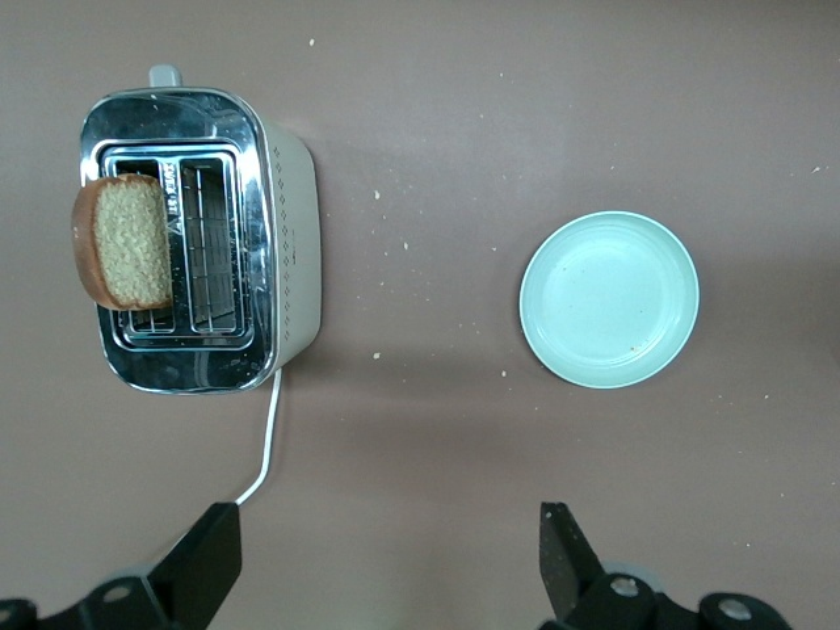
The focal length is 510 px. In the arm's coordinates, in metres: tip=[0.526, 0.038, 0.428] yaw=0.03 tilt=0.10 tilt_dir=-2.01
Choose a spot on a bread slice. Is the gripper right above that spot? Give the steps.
Bread slice: pixel (121, 243)
Spot straight below the gripper: (433, 306)
Error right in the image ≈ -0.227 m
Error up in the image ≈ 0.083 m
Image right, in the arm's axes = (cos(yaw), sin(yaw)) = (cos(0.03), sin(0.03)) = (1.000, 0.030)
Image up, in the arm's axes = (-sin(yaw), cos(yaw)) = (-0.030, 1.000)
Move = error right · image right + error up · image up = -0.227 · (1.000, 0.030) + 0.083 · (-0.030, 1.000) = (-0.229, 0.076) m
Target = tip + move = (0.526, 0.038) + (-0.229, 0.076) = (0.297, 0.114) m
Distance to move = √((-0.229)² + 0.076²) = 0.241 m
Lined up (within 0.02 m)? 0.241 ≥ 0.02, so no
